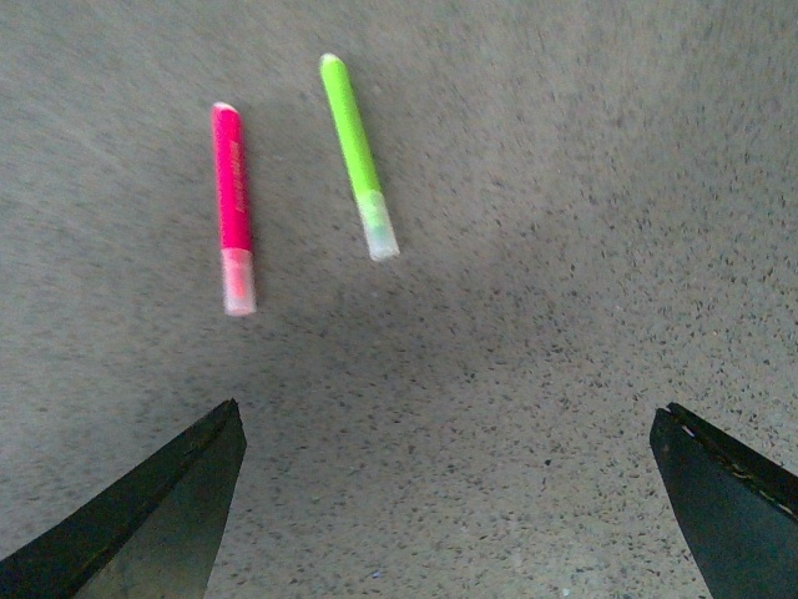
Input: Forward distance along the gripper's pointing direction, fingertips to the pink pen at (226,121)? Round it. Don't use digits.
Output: Twenty-four centimetres.
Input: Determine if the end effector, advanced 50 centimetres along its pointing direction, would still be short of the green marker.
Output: No.
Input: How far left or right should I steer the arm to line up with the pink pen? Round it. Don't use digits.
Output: Left by twelve centimetres.
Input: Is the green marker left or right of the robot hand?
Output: Left.
